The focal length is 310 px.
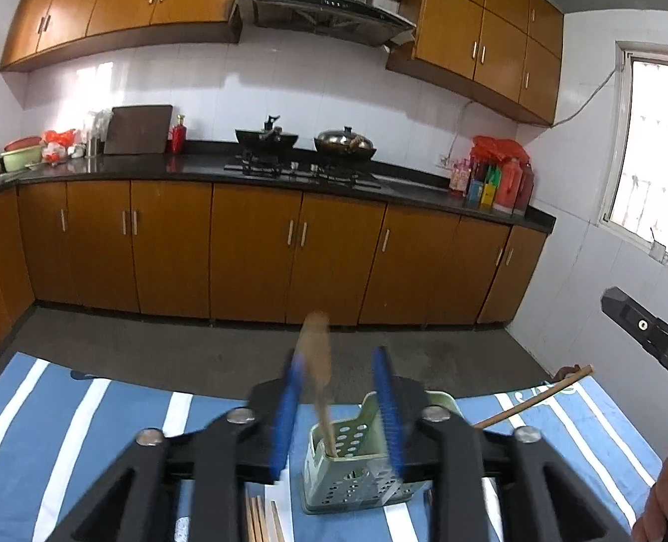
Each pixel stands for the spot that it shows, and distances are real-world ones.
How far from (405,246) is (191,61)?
1.59m

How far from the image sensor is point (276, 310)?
1.49 m

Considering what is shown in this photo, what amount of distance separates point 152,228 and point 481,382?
1.76 meters

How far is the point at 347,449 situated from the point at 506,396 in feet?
1.16

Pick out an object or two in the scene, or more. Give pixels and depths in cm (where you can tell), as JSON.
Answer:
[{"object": "blue striped cloth", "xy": [90, 429]}, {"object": "pale green perforated utensil holder", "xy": [354, 459], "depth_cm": 19.4}, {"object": "blurred chopstick", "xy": [318, 354]}]

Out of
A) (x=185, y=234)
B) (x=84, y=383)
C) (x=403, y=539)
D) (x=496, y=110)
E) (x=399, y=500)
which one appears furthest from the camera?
(x=496, y=110)

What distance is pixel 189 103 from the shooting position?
4.687 ft

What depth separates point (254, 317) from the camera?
1.48m

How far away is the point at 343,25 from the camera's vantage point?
3.958 feet

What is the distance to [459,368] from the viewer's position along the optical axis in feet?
4.94

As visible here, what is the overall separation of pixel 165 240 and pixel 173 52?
1148 millimetres

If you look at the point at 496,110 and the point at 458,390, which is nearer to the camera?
the point at 458,390

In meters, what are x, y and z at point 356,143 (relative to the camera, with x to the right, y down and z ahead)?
(0.106, -0.614, 1.384)

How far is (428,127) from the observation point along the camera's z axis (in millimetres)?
1767

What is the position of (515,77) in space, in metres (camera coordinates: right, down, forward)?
(1.083, -1.176, 1.336)

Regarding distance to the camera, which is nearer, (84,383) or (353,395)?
(84,383)

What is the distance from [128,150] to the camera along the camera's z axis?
138.1 centimetres

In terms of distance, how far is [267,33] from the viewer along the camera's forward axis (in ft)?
4.40
